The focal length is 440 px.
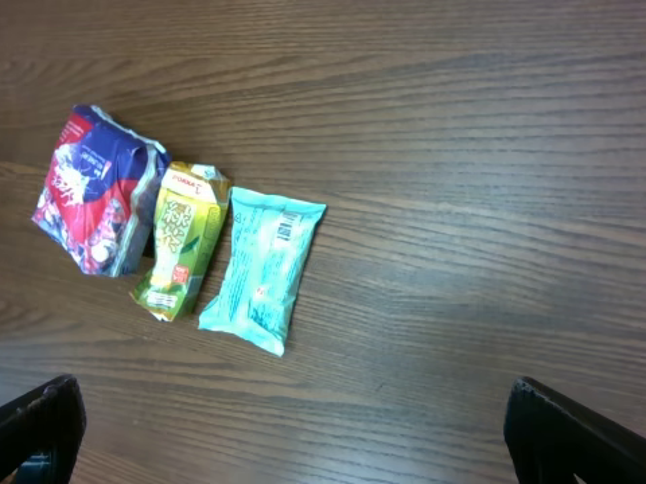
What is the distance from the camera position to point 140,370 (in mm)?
420

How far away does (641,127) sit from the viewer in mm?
313

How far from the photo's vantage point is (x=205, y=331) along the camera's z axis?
15.78 inches

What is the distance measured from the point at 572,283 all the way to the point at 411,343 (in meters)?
0.121

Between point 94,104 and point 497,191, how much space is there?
1.360 feet

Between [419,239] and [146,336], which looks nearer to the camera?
[419,239]

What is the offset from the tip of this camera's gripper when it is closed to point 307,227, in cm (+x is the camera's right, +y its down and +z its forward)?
(-0.6, -4.6, 26.7)

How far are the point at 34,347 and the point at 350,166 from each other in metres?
0.402

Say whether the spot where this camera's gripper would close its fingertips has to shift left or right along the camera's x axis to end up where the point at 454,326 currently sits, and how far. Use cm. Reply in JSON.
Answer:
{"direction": "right", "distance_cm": 10.6}

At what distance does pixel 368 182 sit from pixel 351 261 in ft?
0.220

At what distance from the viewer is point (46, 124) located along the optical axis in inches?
18.83

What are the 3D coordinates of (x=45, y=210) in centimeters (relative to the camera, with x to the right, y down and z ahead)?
(-26.6, -3.0, 39.8)

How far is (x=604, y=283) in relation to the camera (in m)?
0.313

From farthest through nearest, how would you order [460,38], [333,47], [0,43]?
[0,43]
[333,47]
[460,38]

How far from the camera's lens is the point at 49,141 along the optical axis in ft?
1.558

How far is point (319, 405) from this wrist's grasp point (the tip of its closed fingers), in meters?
0.289

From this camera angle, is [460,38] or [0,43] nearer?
[460,38]

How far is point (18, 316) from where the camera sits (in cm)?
47.3

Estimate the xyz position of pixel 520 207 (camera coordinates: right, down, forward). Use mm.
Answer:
(144, -25, 331)

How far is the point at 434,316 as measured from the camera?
1.126ft

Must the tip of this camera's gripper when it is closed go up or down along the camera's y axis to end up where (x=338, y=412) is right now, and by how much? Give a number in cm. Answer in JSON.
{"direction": "down", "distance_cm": 10.5}

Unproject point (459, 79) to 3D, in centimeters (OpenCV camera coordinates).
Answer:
(10.7, -12.8, 35.0)

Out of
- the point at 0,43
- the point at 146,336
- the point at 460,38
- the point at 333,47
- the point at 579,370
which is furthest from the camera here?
the point at 0,43

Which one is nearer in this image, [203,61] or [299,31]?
[299,31]

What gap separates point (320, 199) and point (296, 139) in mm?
60

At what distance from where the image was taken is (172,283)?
363 mm

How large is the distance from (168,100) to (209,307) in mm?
216
